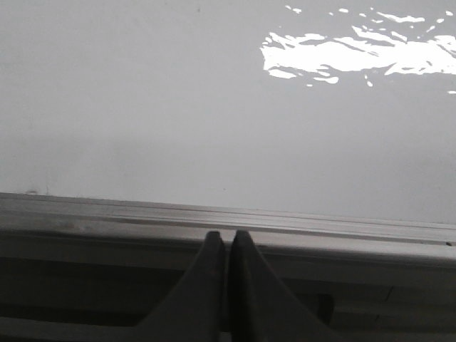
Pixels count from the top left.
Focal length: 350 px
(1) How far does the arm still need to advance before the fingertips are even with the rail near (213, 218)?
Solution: 2.6 in
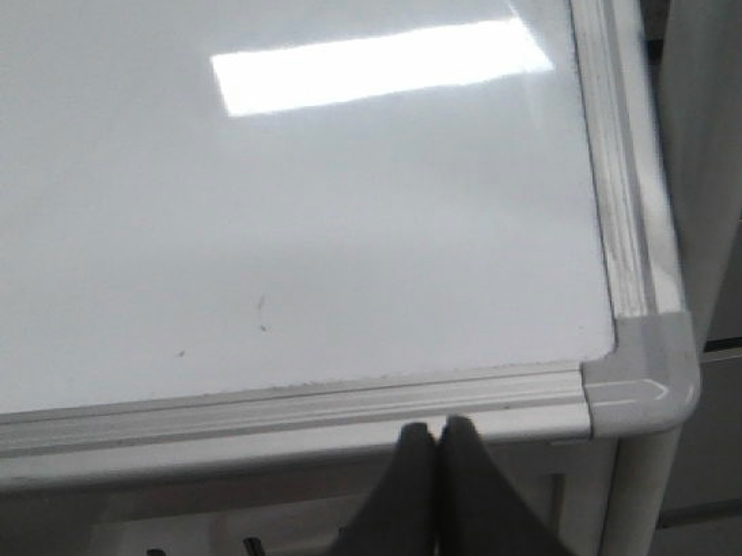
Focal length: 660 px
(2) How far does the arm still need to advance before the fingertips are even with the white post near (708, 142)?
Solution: 3.0 in
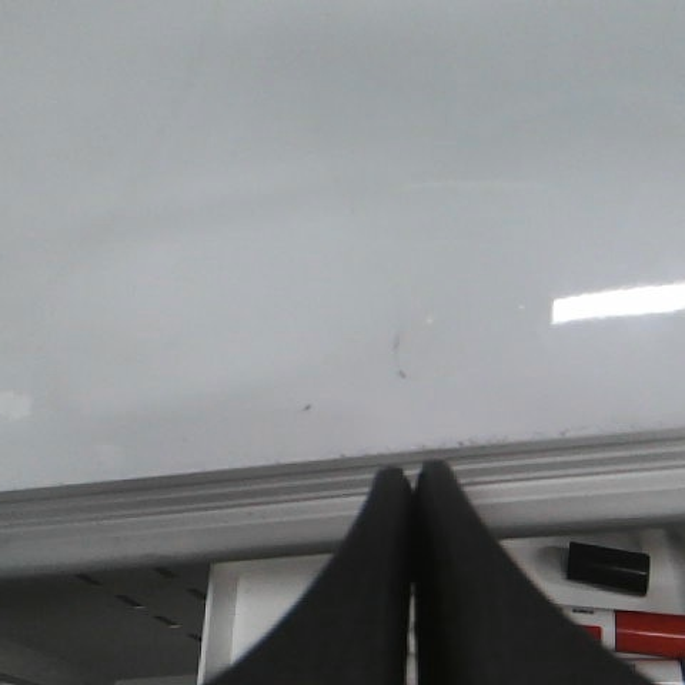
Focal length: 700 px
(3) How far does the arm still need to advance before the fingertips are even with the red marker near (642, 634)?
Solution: 4.4 in
